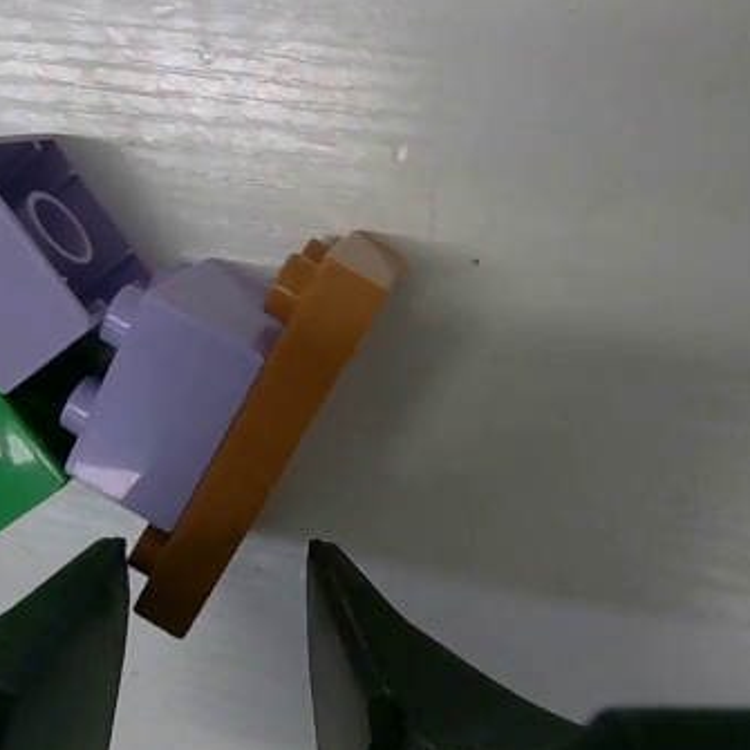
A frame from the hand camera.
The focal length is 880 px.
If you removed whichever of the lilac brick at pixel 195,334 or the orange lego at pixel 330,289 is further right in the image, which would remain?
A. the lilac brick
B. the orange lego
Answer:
A
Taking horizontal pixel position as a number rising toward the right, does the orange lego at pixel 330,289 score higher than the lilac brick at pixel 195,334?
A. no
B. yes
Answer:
B
